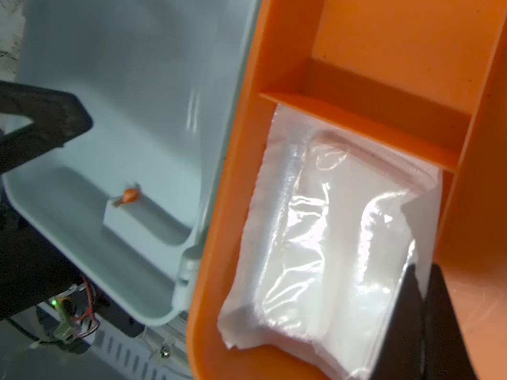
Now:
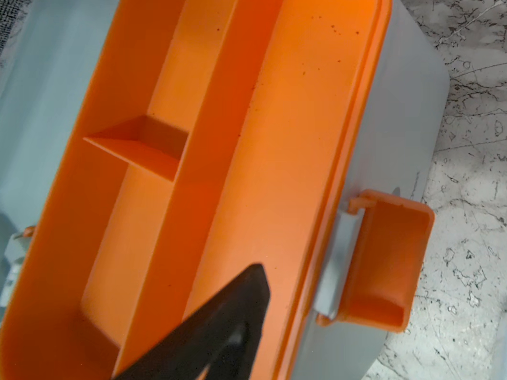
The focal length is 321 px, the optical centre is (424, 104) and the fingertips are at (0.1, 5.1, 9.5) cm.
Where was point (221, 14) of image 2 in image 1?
out of view
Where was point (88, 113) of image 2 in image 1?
[260, 58]
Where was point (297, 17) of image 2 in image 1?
out of view
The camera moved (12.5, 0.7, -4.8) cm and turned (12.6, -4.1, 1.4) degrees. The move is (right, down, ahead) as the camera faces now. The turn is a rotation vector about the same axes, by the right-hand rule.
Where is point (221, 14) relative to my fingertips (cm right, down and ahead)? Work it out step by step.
Match in image 1: out of view, so can't triangulate
Depth ≈ 18.0 cm
Right of the camera ≈ -11.4 cm
Down from the camera ≈ -4.7 cm
From the fingertips = (right, down, depth) − fingertips = (-11.4, -4.7, 18.0) − (0.1, 5.1, 9.5) = (-11.5, -9.8, 8.5) cm
Would closing now pinch that exact spot? no
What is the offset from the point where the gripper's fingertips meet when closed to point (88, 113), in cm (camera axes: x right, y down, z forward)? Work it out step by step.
Match in image 1: (260, 58)
Lens distortion: small
With the camera's turn undone = (260, 58) rotated by (-12.6, 4.1, -1.4) degrees = (289, 133)
Shift in x = 289 − 88 = 201 px
Pixels from centre = 289 − 424 = -135 px
Depth = (focal length × move right − pixels from centre × move ahead) ÷ shift = (321 × 12.5 − (-135) × (-4.8)) ÷ 201 = (4012.5 − 648) ÷ 201 = 3364.5 ÷ 201 = 16.7 cm
Right of the camera = (x − centre x) × depth ÷ focal length = (88 − 424) × 16.7 ÷ 321 = -17.5 cm
Down from the camera = (y − centre y) × depth ÷ focal length = (113 − 104) × 16.7 ÷ 321 = 0.5 cm
From the fingertips = (right, down, depth) − fingertips = (-17.5, 0.5, 16.7) − (0.1, 5.1, 9.5) = (-17.6, -4.6, 7.2) cm
Would closing now pinch that exact spot? no
